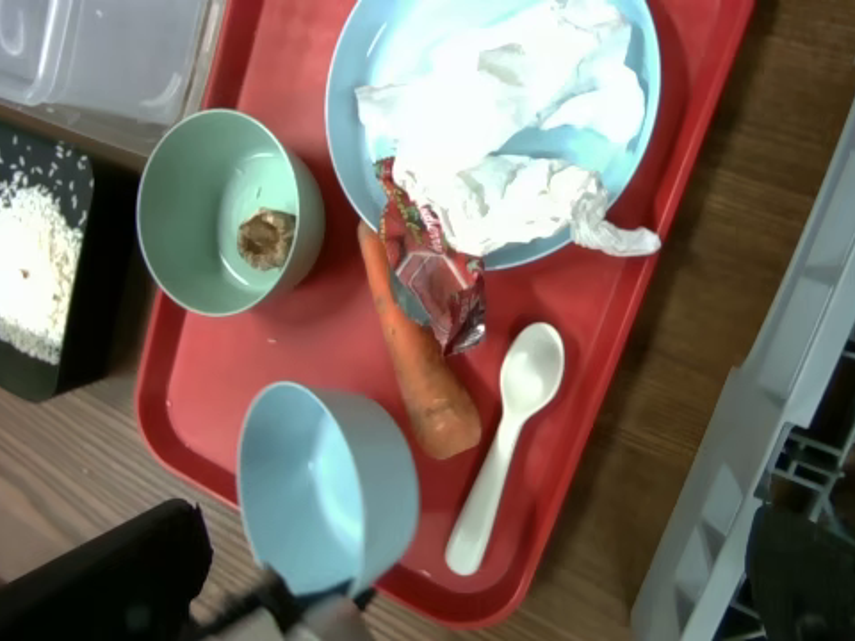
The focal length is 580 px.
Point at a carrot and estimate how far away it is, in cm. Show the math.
Position in the image: (437, 399)
Edge pixels: (361, 253), (460, 451)
Span in the image = √((460 − 361)² + (451 − 253)²) = 221 px
Physical span ≈ 12.2 cm
Depth = focal length × physical span ÷ span in the image = 580 × 12.2 ÷ 221 = 32.0 cm
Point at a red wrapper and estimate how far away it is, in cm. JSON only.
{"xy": [437, 273], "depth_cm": 30.7}
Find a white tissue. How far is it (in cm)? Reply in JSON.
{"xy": [528, 72], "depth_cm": 27.7}
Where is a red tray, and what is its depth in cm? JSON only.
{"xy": [307, 339], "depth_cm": 37.3}
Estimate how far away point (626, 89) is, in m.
0.283
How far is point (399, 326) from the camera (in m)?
0.309
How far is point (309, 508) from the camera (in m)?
0.349
